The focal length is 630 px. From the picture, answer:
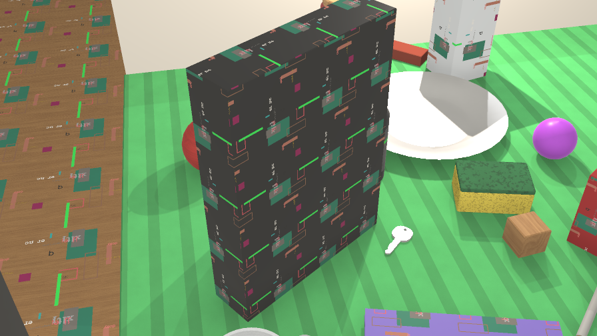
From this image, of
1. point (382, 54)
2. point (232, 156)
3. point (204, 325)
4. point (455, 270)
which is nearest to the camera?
point (232, 156)

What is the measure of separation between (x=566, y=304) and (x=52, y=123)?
7.233ft

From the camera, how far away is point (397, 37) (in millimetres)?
1279

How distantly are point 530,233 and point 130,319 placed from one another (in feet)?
1.462

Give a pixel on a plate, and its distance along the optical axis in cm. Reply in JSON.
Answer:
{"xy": [442, 116], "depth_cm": 94.8}

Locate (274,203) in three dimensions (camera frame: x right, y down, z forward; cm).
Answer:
(-2.2, 3.4, 59.7)

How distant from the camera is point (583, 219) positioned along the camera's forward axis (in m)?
0.717

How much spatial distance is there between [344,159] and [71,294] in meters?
1.383

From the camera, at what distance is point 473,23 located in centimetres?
96.8

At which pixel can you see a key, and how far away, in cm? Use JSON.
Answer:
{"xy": [399, 237], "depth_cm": 75.0}

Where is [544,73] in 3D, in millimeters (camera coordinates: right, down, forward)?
(409, -158, 1053)

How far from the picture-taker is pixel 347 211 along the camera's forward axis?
2.316 ft

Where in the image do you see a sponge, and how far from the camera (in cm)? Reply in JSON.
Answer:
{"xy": [492, 187], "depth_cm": 76.6}

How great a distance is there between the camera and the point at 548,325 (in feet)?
2.099

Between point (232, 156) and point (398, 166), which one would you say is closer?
point (232, 156)

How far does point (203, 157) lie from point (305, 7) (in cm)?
70.7

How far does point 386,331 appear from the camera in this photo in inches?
25.00

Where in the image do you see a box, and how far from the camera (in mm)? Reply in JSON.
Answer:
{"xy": [292, 147], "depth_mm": 577}

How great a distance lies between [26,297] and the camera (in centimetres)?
178.8

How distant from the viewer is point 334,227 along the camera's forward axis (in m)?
0.701

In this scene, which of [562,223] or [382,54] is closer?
[382,54]
